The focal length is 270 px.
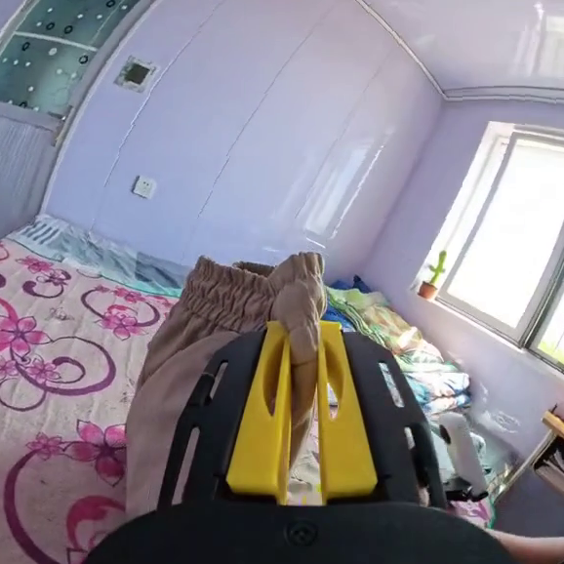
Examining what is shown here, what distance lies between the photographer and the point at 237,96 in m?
1.620

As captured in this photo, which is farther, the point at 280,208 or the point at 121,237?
the point at 280,208

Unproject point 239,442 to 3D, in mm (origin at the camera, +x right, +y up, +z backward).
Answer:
(-13, -44, -67)

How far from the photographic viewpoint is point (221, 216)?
1.866m

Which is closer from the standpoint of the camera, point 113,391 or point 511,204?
point 113,391

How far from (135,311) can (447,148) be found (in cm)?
274.2

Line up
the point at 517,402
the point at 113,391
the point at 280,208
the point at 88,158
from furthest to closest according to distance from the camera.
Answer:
1. the point at 280,208
2. the point at 88,158
3. the point at 517,402
4. the point at 113,391

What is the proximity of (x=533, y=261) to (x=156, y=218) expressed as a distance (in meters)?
2.565

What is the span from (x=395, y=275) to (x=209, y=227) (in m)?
1.526

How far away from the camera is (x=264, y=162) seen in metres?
1.858

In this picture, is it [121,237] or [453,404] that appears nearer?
[453,404]

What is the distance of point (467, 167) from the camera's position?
1932 millimetres

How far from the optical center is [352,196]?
2224 mm

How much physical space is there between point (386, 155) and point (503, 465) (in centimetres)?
246.2

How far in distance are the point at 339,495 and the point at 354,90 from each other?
8.216 feet

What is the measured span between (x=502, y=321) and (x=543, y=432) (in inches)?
31.58

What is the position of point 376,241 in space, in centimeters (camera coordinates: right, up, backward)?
(87.2, 39.5, -246.6)

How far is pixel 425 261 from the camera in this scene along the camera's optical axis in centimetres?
202.2

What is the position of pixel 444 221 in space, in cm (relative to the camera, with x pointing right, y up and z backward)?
(131.0, 52.9, -198.4)

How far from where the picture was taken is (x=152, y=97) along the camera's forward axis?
4.654 ft

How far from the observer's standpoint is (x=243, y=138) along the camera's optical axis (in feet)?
5.709

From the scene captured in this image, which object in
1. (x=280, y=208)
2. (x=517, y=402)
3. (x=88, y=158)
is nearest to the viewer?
(x=517, y=402)

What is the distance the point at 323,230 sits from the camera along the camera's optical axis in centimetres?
222.9
